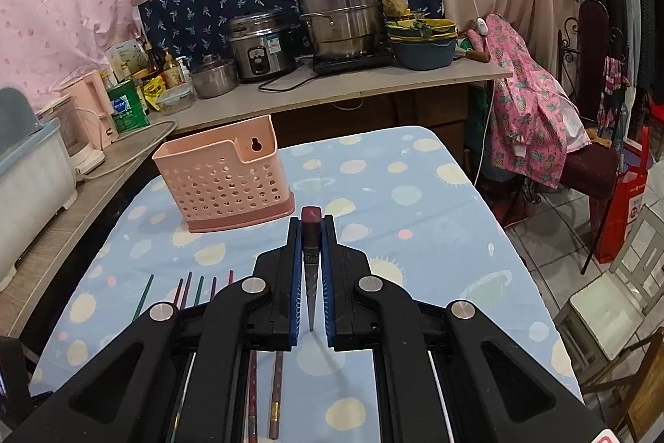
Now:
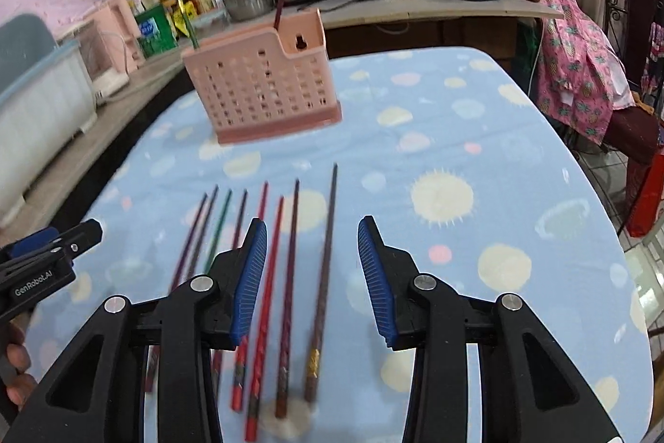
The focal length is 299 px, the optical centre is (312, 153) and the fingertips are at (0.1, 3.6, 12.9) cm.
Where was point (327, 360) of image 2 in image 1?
[285, 408]
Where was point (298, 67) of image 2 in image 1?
[254, 170]
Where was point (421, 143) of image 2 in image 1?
[361, 233]
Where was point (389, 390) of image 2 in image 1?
[336, 429]
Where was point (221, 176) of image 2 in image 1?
[193, 263]
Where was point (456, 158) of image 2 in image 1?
[390, 246]
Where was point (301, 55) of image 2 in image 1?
[255, 160]
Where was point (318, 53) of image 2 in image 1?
[270, 158]
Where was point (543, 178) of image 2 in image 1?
[469, 255]
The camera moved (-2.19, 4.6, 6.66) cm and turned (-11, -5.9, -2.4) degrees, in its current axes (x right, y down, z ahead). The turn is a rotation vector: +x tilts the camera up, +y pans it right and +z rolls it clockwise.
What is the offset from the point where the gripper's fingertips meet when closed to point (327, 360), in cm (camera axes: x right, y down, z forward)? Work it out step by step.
Match in image 1: (285, 408)
Lens distortion: too large to triangulate
Estimated depth ≈ 17.4 cm
Right of the camera ≈ 1.1 cm
Down from the camera ≈ 14.6 cm
Offset = (right, down, depth) - fingertips = (1.1, 14.6, 17.4) - (0.1, 3.6, 12.9) = (1.0, 11.0, 4.5) cm
Between the fingers? no
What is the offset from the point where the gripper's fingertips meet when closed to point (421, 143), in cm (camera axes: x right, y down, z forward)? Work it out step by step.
Match in image 1: (361, 233)
Lens distortion: too large to triangulate
Estimated depth ≈ 32.5 cm
Right of the camera ≈ 12.5 cm
Down from the camera ≈ -1.2 cm
Offset = (right, down, depth) - fingertips = (12.5, -1.2, 32.5) - (0.1, 3.6, 12.9) = (12.4, -4.8, 19.6) cm
Between the fingers? no
